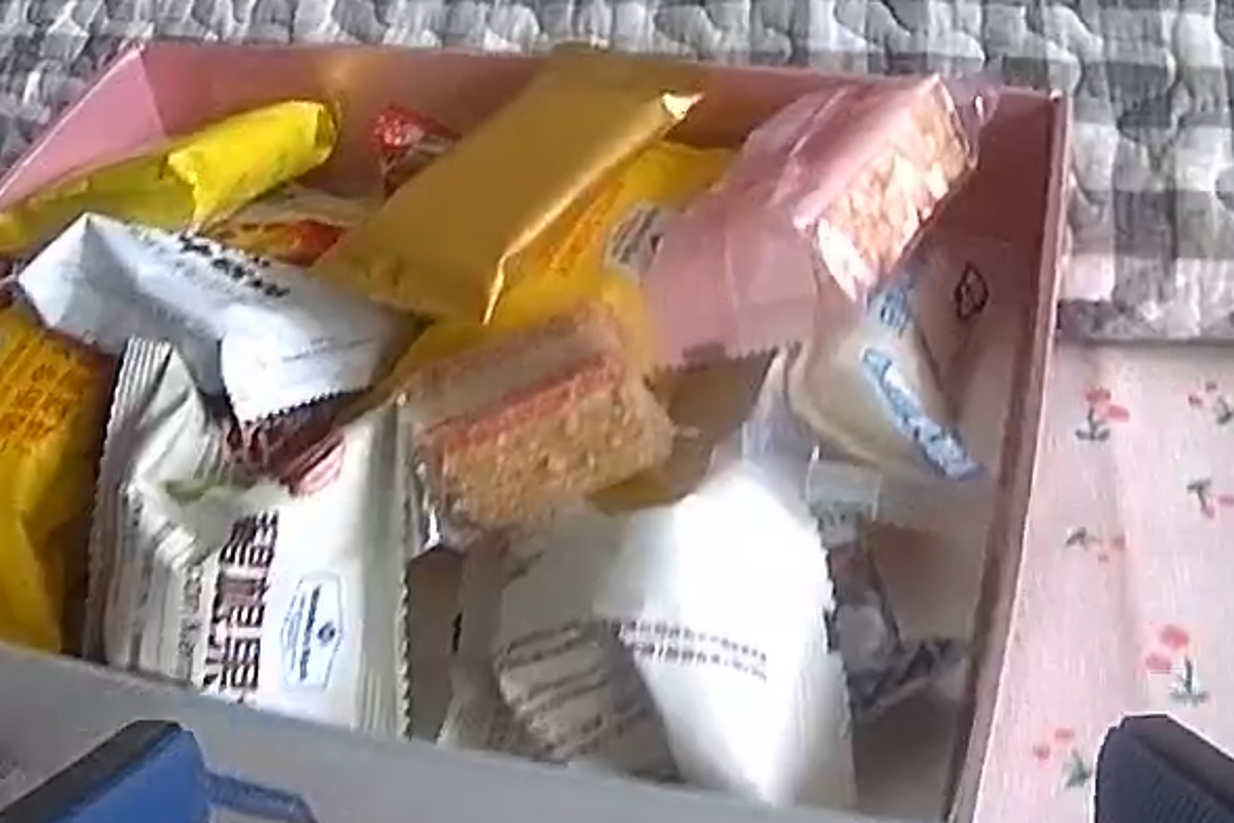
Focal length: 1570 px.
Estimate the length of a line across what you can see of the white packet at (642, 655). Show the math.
Actual span ≈ 5.8 cm
Opposite edges: (491, 678), (827, 628)
Span in the image = √((827 − 491)² + (678 − 628)²) = 340 px
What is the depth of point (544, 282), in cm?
31.7
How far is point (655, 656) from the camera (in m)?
0.243
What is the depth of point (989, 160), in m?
0.362
